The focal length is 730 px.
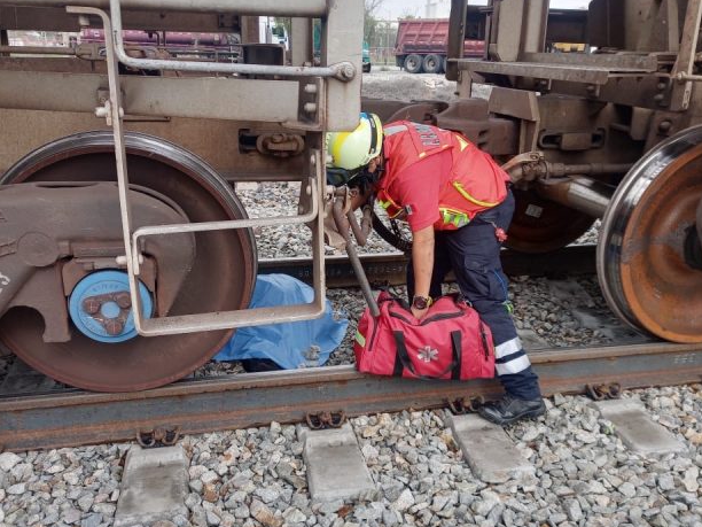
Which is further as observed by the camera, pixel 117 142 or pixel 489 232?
pixel 489 232

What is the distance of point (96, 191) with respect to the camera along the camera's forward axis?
3.03 metres

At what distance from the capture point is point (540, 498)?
10.1 ft

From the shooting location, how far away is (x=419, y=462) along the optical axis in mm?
3306

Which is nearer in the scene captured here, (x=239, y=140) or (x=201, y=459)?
(x=201, y=459)

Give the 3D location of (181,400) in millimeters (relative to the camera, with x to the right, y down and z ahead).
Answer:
(-800, 647, 3459)

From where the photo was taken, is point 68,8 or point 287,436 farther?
point 287,436

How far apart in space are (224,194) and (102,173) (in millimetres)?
555

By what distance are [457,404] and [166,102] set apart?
2051 millimetres

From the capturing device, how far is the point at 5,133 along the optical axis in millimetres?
3734

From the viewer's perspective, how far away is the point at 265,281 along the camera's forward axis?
15.0ft

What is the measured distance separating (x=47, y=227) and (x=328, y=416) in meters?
1.53

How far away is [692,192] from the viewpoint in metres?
4.12

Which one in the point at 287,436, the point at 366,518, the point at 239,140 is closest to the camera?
the point at 366,518

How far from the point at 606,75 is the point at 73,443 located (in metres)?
3.18

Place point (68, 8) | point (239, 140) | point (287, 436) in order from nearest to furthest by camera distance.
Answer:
point (68, 8), point (287, 436), point (239, 140)

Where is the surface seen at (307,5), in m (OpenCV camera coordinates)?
(-0.15, -0.89, 2.54)

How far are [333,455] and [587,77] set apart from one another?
2.34m

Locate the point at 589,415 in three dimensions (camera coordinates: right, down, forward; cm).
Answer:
(123, 78, 373)

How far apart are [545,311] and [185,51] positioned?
3.37 metres

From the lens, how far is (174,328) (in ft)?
8.92

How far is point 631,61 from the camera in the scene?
13.9 ft

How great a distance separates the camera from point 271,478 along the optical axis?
3178 millimetres
